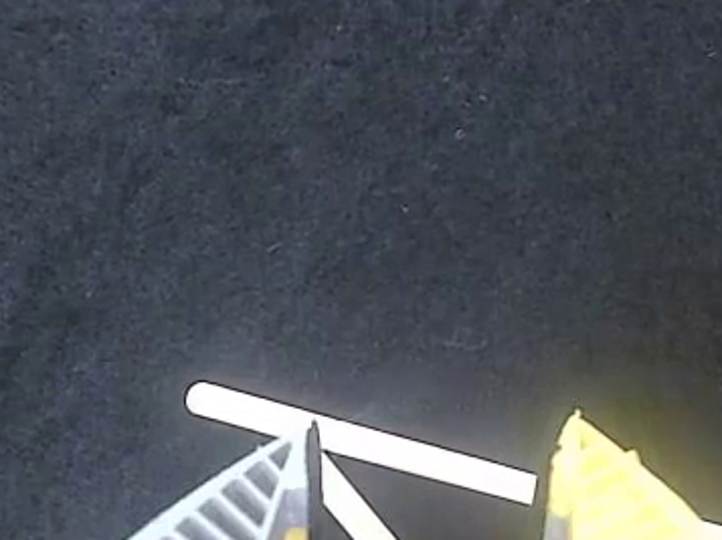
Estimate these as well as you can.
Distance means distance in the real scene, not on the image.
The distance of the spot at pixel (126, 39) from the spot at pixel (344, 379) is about 2.9in.
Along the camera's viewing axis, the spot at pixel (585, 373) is 6.9in out.
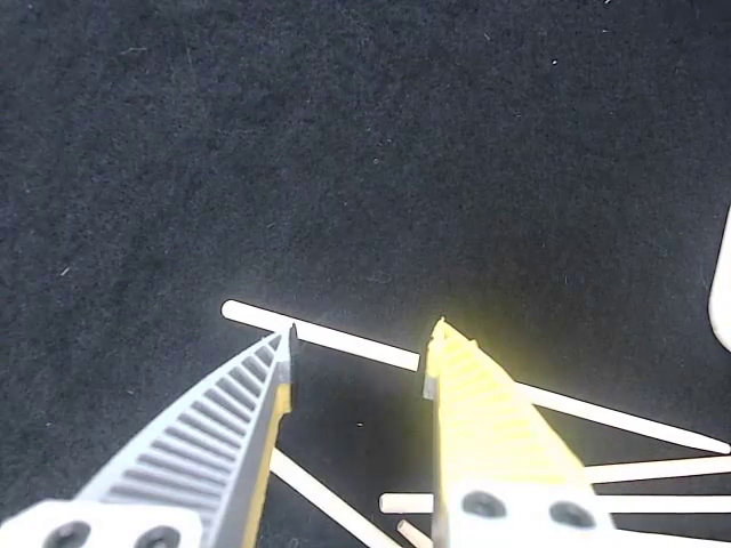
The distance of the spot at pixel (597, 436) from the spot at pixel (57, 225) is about 7.6in.
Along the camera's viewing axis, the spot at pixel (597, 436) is 7.3in out.
